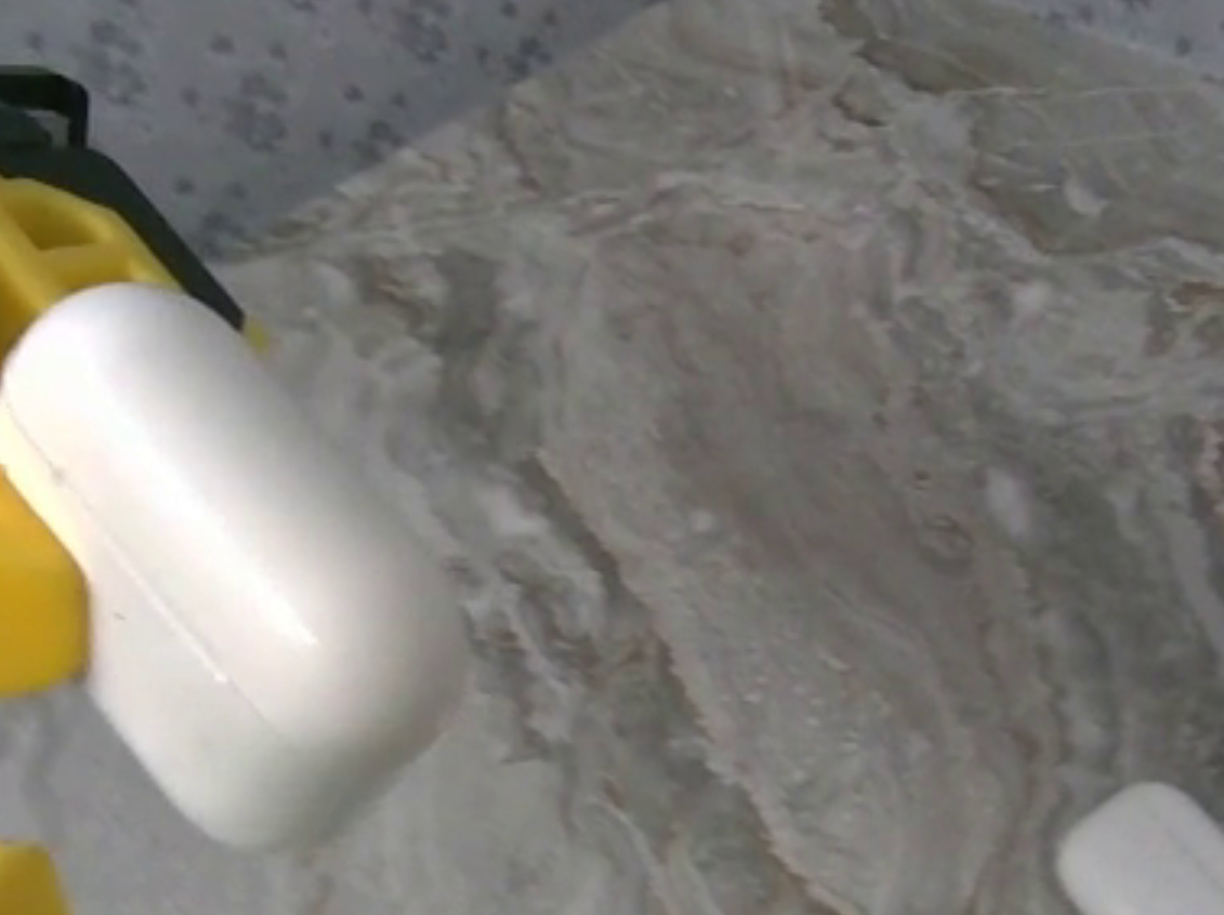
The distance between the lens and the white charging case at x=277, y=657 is 11.6 centimeters.
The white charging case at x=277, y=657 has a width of 3.2 centimeters.
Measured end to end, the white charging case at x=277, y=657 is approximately 5.7 centimeters.
